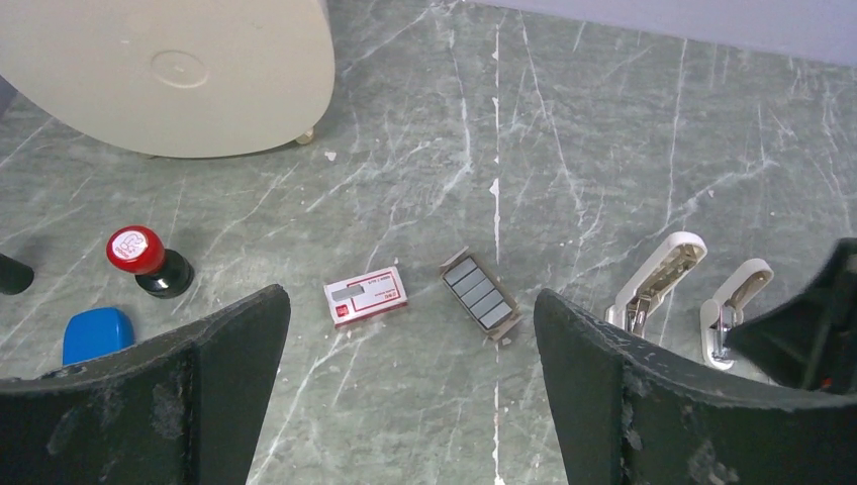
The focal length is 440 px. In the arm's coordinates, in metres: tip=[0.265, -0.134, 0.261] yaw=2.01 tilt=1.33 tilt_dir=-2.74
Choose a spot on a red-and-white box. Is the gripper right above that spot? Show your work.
Red-and-white box: pixel (364, 295)
Where the gripper would land: (373, 388)
Offset right in the picture ≈ -0.014 m
Offset up in the picture ≈ 0.077 m
Picture right, in the arm's axes = (cos(yaw), sin(yaw)) = (cos(2.01), sin(2.01)) = (-0.425, 0.905)
Picture up, in the arm's axes = (-sin(yaw), cos(yaw)) = (-0.905, -0.425)
Move = offset right × picture right + offset up × picture up = -0.014 × (-0.425, 0.905) + 0.077 × (-0.905, -0.425) = (-0.064, -0.045) m
New position = tip + move = (0.265, -0.134) + (-0.064, -0.045) = (0.201, -0.179) m
Length of the move = √((-0.064)² + (-0.045)²) = 0.078 m
Lined up (within 0.02 m)? 0.078 ≥ 0.02, so no
